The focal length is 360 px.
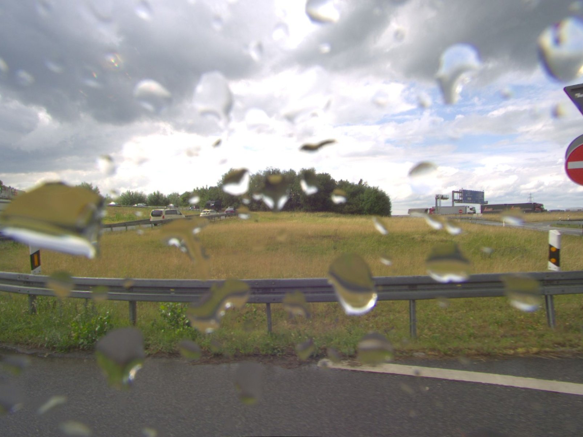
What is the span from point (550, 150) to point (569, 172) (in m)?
0.47

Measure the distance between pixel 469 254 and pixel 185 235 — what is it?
20584 millimetres

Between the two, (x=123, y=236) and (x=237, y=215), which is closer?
(x=123, y=236)

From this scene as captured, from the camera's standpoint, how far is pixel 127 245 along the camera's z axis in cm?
2220

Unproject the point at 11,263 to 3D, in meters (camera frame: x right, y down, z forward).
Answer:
(-10.72, 1.64, 13.29)

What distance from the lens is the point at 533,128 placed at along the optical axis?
21.7 feet

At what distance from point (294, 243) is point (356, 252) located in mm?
5733

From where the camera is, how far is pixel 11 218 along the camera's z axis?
23.7 m

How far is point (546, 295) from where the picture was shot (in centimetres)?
500

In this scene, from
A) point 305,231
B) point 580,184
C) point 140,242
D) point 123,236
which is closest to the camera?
point 580,184

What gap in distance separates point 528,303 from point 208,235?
24.4 metres

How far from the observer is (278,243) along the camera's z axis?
87.6 ft

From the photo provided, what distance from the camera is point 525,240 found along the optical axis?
78.9 ft

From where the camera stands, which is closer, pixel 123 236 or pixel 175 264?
pixel 175 264

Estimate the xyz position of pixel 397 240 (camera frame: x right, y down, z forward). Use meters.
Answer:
(7.86, 1.62, 26.84)

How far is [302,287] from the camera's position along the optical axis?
907cm

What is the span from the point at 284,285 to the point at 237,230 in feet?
80.1

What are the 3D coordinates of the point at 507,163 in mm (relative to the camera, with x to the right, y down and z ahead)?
(4071, -996, 6907)

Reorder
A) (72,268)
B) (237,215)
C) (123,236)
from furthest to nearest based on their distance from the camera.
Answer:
(237,215)
(123,236)
(72,268)

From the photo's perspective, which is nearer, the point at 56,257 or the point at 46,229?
the point at 56,257

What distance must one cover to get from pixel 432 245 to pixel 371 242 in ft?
13.7

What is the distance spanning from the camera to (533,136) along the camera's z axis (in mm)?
6511

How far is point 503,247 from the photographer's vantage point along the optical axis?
72.1ft
